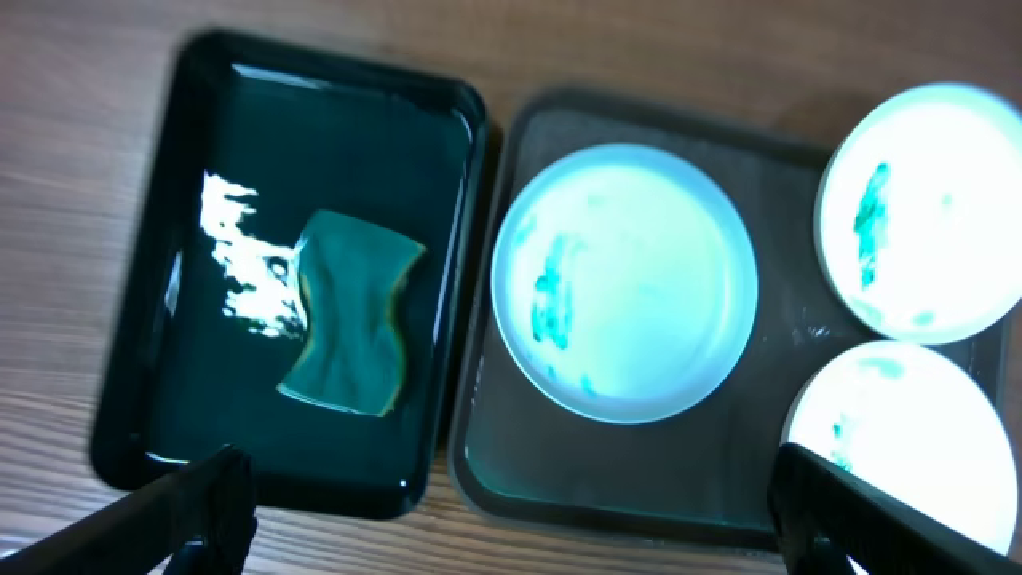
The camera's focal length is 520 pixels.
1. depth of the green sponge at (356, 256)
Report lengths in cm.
31.6
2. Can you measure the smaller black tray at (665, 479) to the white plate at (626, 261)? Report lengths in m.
0.158
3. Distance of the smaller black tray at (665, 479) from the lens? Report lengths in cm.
36.7
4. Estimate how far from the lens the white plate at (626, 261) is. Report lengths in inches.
14.6
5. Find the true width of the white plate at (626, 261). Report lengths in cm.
18.7
